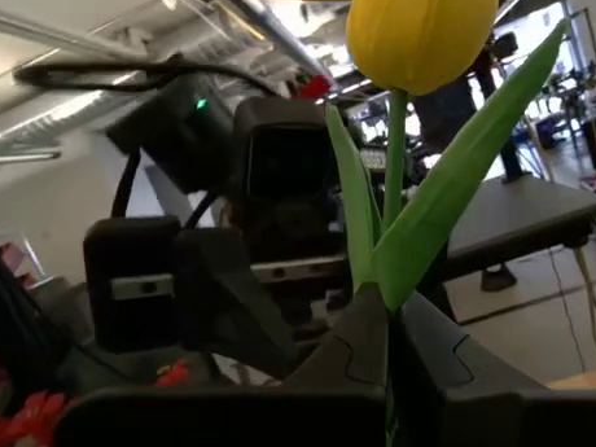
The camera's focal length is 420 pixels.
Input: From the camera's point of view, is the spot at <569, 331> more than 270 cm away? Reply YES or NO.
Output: NO
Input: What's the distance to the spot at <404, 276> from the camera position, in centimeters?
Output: Approx. 9.4 cm
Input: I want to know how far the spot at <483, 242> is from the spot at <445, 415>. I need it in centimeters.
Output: Approx. 77.1 cm
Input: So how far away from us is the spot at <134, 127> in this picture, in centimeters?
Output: Approx. 25.7 cm
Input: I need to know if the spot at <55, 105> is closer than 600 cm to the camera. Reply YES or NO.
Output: YES
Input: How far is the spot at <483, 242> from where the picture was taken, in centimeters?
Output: Approx. 75.6 cm
